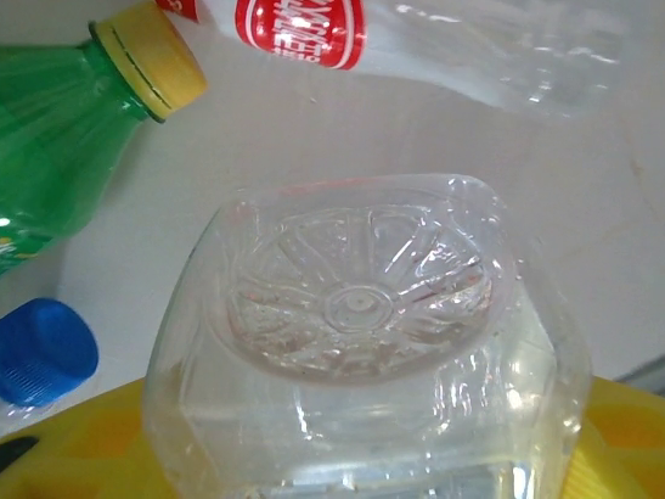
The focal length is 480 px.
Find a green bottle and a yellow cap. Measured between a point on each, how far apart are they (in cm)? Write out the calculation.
Green bottle: at (61, 108), depth: about 12.4 cm
Yellow cap: at (142, 43), depth: about 12.5 cm
Difference in the image plane: about 2.7 cm
Depth difference = 12.5 - 12.4 = 0.1 cm
Straight-line distance = sqrt(difference in the image plane^2 + depth difference^2) = sqrt(2.7^2 + 0.1^2) = 2.7 cm
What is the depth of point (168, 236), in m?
0.183
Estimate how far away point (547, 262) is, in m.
0.233
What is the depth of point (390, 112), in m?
0.193
